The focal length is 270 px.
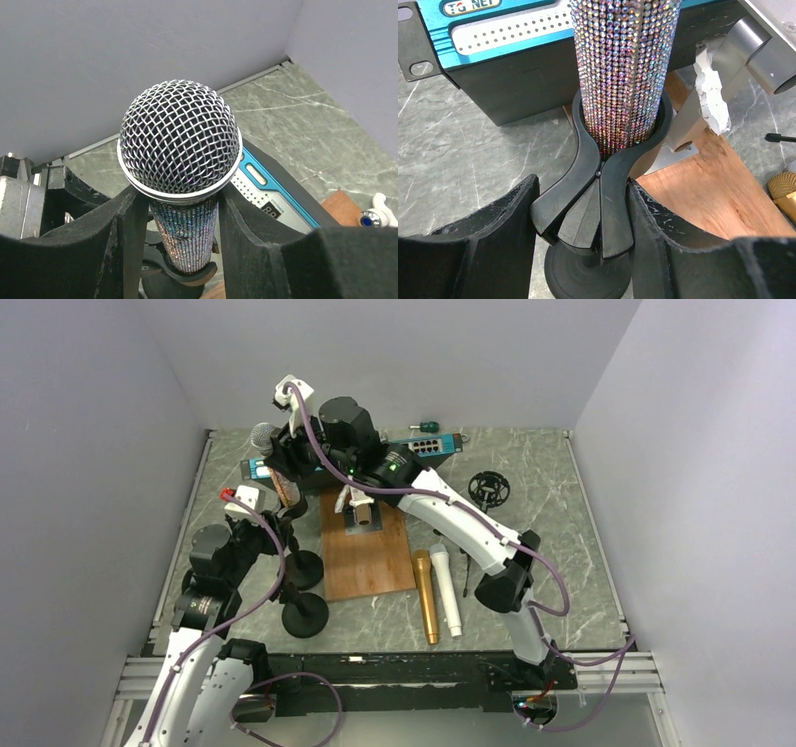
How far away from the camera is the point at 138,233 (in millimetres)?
106

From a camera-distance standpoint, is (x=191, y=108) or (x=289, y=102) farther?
(x=289, y=102)

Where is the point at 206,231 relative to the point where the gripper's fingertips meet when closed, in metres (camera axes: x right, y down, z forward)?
(0.012, 0.027, 0.000)

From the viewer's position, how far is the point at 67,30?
0.42 m

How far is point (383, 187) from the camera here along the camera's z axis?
53.7 cm

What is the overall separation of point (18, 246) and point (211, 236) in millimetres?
138

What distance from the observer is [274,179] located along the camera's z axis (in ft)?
0.83

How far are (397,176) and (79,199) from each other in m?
0.60

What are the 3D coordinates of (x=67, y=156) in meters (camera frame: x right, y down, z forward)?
(-0.309, 0.015, 0.625)

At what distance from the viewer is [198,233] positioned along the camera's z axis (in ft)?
0.48

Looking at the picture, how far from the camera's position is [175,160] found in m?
0.10

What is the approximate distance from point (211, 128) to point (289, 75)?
65.7 centimetres

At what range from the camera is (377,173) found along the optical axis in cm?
55.1

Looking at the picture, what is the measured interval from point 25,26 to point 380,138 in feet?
2.28

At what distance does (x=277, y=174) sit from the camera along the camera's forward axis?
0.26m

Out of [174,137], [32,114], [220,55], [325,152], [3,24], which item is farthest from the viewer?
[220,55]

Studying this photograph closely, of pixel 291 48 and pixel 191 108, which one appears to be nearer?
pixel 191 108

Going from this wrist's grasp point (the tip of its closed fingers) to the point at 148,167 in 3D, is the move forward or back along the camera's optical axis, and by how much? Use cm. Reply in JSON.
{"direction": "back", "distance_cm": 4.5}

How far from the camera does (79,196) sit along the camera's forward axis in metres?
0.22

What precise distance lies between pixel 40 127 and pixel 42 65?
5.88 inches

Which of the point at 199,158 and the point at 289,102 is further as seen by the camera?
the point at 289,102

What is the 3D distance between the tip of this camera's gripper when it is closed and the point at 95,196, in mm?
122

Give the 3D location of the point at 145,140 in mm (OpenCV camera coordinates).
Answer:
(-21, -4, 103)

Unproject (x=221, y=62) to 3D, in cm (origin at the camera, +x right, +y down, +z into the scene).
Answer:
(5.4, -20.9, 65.1)

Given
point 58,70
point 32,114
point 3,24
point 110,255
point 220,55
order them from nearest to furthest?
point 110,255
point 3,24
point 58,70
point 32,114
point 220,55

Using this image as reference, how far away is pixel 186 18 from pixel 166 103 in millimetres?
468

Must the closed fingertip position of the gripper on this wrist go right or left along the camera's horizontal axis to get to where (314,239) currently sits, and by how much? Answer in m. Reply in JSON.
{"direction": "right", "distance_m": 0.023}
